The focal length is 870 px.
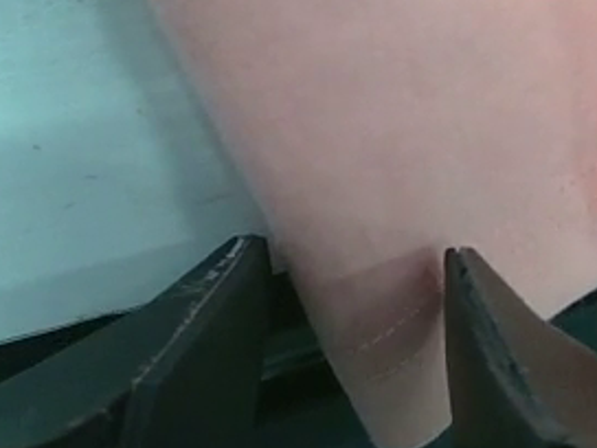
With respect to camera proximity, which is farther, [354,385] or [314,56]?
[354,385]

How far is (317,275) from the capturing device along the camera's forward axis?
0.491 ft

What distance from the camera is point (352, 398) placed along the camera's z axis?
0.525ft

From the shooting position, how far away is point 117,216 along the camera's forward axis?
0.468 feet

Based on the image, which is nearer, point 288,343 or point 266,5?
point 266,5

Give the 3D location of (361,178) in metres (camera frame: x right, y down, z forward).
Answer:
(0.011, -0.008, 0.147)

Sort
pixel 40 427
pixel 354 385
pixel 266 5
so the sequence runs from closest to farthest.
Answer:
pixel 40 427 → pixel 266 5 → pixel 354 385

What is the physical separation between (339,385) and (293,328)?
0.017 m

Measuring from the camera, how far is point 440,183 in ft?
0.499

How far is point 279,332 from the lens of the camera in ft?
0.527

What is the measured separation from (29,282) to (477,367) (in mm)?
77

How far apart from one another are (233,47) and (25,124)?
33 millimetres

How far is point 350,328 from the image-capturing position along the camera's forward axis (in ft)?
0.509

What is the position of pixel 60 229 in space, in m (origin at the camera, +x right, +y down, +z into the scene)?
(-0.037, 0.001, 0.140)

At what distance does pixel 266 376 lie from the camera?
16.4 centimetres

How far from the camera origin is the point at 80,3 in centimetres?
12.9

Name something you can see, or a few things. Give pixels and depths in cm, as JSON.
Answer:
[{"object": "pink shirt", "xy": [409, 372], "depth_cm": 16.3}]

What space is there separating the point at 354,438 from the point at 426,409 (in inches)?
0.67
